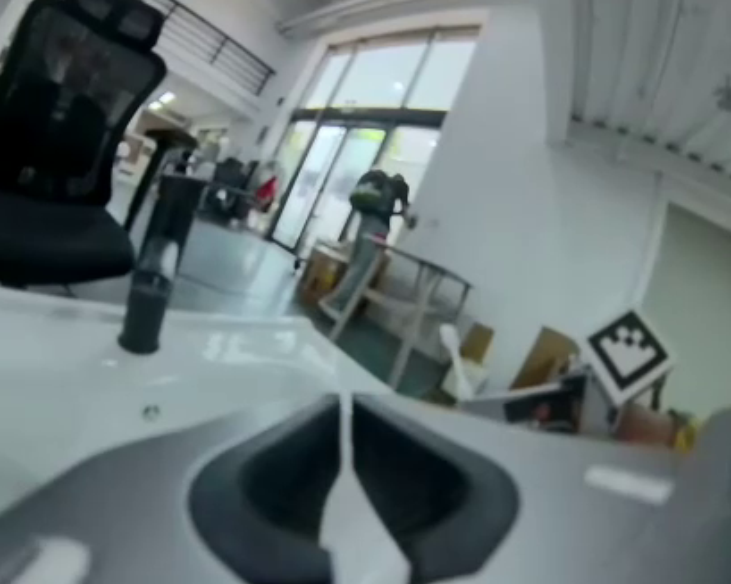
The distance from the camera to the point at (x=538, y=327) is 7.2 feet.
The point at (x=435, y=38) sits 10.2 feet from the camera.
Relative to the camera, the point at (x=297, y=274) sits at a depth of 10.3 feet.
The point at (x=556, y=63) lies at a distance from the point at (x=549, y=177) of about 3.7 feet.
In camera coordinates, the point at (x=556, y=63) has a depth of 4.1 feet.
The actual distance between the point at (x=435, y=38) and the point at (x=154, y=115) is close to 16.3 feet.
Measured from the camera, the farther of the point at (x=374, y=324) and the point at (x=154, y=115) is the point at (x=154, y=115).
